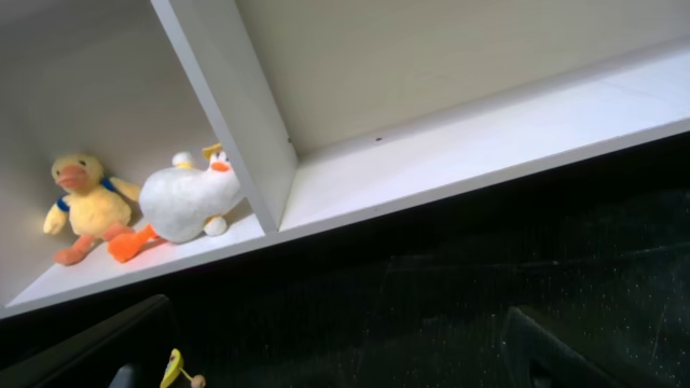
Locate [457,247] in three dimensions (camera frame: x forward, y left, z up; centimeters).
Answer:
(33.1, -10.6, -4.7)

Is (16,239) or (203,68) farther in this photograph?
(16,239)

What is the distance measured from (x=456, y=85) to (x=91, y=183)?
1.485ft

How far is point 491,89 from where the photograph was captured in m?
0.43

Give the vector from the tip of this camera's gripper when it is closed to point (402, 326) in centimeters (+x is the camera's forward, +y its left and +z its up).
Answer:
(18.1, -4.5, -7.3)

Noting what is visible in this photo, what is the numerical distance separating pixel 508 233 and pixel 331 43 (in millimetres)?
273

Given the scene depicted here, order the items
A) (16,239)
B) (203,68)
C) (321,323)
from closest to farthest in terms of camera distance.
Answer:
(203,68) < (321,323) < (16,239)

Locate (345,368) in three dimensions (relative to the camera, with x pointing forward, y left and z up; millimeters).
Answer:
(265, 0, -129)

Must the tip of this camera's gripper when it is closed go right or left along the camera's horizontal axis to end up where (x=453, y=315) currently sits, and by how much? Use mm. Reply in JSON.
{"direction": "right", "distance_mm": 83}

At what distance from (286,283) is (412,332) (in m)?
0.15

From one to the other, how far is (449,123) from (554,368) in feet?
1.16

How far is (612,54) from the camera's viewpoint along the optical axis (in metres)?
0.41

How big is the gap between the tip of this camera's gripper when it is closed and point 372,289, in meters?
0.23

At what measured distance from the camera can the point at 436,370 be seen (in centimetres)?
24.1

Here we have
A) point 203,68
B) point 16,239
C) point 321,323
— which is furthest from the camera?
point 16,239

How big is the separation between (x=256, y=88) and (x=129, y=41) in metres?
0.16

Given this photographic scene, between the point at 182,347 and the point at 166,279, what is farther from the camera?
the point at 166,279

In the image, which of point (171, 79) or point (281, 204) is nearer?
point (281, 204)

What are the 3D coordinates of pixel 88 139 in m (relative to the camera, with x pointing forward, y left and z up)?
(0.428, 0.314, 0.071)

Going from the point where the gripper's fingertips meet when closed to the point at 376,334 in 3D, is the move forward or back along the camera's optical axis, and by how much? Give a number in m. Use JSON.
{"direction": "forward", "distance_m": 0.183}

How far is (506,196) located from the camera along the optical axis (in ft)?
1.21

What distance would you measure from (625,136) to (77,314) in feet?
2.08

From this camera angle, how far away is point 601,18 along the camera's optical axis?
15.59 inches

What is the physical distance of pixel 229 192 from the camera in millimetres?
325

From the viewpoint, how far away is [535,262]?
0.29 metres

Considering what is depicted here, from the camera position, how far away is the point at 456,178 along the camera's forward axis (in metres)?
0.29

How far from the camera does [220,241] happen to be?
0.32 meters
